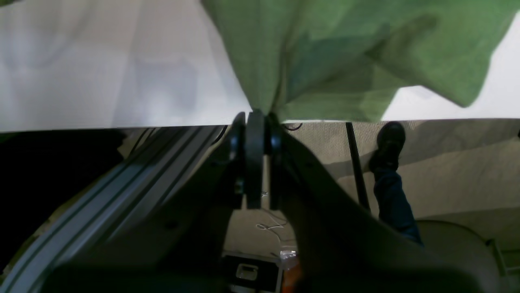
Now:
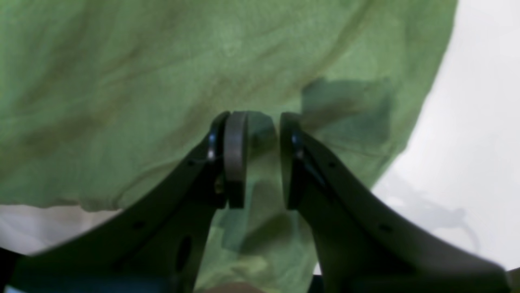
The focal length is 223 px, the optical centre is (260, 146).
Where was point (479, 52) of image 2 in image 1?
out of view
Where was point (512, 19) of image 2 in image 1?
out of view
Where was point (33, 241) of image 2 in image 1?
[36, 110]
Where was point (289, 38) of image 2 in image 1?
out of view
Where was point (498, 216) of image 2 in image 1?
out of view
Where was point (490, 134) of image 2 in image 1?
out of view
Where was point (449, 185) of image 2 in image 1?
out of view
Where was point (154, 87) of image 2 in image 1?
out of view
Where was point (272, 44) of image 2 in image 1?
out of view
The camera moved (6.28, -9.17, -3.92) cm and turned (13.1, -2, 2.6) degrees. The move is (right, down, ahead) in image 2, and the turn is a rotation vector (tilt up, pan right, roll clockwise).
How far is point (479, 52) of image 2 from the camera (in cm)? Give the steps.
Match in image 1: out of view, so can't triangulate
Depth by eye ~ 10.3 cm
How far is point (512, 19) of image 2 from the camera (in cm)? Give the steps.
Match in image 1: out of view, so can't triangulate
Depth by eye ~ 9.5 cm
